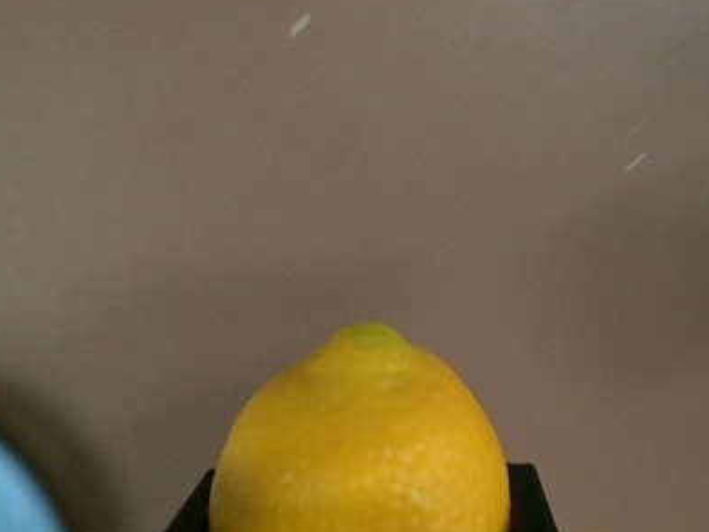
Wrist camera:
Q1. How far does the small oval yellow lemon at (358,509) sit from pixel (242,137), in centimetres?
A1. Straight line: 21.6 cm.

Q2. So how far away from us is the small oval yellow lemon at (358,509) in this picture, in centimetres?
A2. Approximately 11.7 cm.

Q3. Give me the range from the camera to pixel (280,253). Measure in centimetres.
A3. Depth: 31.4 cm.

